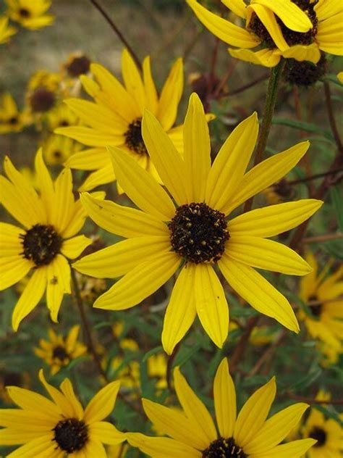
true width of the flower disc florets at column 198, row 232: 16 mm
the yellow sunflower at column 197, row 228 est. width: 64 mm
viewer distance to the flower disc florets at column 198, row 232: 230 mm
